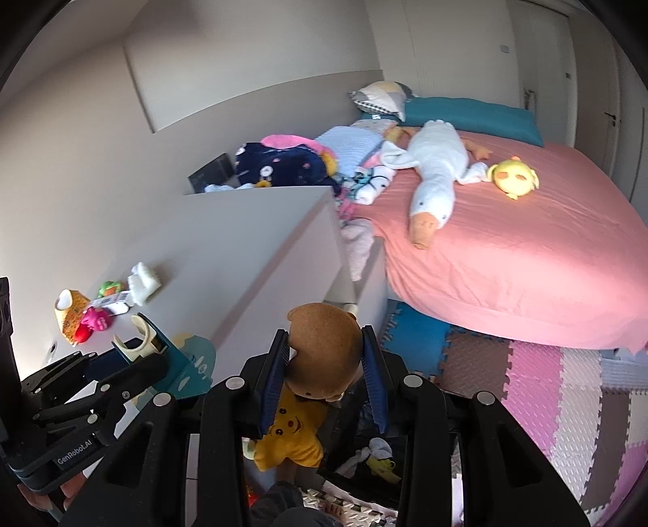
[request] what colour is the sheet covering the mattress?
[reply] the sheet is salmon pink.
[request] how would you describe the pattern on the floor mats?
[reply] they're textured interlocking tiles in a patchwork of different colours.
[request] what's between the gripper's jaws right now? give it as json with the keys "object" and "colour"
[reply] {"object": "soft toy with a round head", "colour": "brown"}
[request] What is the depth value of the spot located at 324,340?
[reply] 4.0 inches
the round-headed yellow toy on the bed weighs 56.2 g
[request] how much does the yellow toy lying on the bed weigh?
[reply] 56.2 g
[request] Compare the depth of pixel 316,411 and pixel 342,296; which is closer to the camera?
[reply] pixel 342,296
